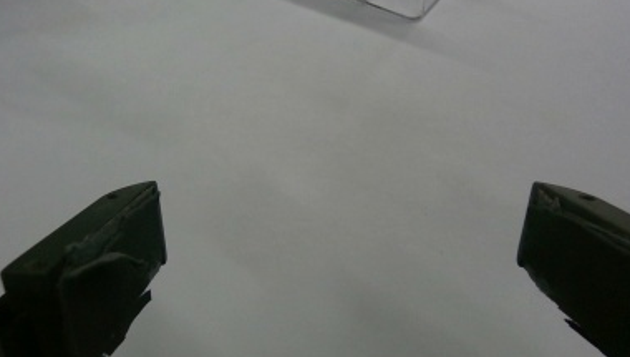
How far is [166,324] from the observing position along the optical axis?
16.2 cm

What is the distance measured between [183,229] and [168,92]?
0.101 m

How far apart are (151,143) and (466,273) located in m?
0.185

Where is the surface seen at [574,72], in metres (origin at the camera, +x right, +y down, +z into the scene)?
(0.152, -0.062, 0.213)

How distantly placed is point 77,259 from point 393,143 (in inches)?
6.51

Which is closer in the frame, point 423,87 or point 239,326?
point 239,326

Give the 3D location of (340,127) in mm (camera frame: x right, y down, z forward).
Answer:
(15, -30, 208)

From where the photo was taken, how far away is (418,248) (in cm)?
17.0

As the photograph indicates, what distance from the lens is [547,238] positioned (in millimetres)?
80

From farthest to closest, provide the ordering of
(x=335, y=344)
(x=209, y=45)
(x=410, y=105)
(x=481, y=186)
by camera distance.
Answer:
(x=209, y=45) → (x=410, y=105) → (x=481, y=186) → (x=335, y=344)

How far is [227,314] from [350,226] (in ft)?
0.230

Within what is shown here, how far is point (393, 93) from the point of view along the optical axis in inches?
8.52

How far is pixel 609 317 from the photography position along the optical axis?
6.9 cm

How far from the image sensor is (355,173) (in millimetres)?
192

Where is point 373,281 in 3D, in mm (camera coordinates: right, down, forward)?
(27, 47, 164)

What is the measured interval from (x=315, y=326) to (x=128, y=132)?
0.161 meters

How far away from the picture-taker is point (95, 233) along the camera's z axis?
0.216ft

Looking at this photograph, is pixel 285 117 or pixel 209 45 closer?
pixel 285 117

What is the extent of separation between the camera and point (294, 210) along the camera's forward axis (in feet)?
0.607

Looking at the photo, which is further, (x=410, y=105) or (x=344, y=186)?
(x=410, y=105)

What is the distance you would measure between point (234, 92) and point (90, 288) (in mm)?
183

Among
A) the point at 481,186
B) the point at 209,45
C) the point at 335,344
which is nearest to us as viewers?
the point at 335,344

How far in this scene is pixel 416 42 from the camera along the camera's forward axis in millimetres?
236
